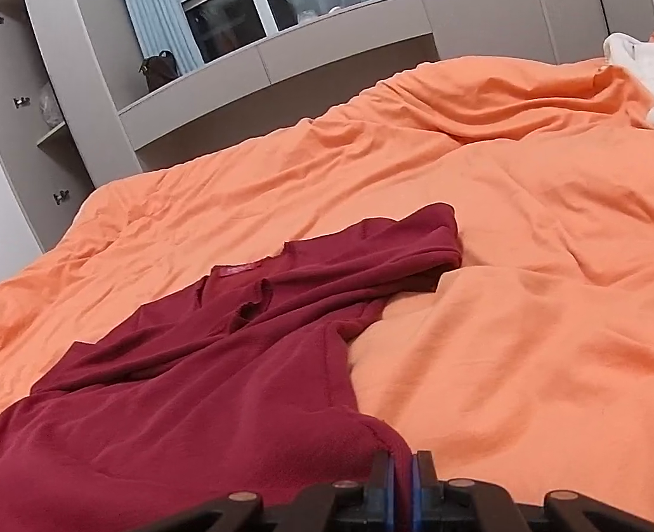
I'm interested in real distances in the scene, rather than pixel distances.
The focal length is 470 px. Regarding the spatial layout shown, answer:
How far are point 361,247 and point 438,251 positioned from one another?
122 mm

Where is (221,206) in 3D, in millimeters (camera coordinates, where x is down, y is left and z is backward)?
(-147, 253, -1102)

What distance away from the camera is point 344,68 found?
198.9cm

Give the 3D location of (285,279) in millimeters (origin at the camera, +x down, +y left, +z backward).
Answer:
(13, 45, -509)

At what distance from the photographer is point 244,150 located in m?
1.271

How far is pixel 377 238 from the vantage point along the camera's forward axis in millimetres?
508

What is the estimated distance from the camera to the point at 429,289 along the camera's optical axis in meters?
0.398

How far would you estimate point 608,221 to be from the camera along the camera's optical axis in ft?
1.378

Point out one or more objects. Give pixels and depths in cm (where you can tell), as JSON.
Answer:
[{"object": "T-shirt", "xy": [174, 405]}, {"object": "duvet", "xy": [617, 322], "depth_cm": 21.8}]

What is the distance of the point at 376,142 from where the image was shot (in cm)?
98.2

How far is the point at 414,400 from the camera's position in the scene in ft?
0.712

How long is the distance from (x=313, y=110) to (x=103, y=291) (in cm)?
152.0

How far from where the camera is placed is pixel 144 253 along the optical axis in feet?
3.466

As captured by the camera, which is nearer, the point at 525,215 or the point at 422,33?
the point at 525,215

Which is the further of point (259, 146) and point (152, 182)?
point (152, 182)

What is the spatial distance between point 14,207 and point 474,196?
7.054ft

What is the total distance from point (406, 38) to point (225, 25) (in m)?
1.222

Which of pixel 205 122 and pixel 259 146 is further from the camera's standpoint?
pixel 205 122
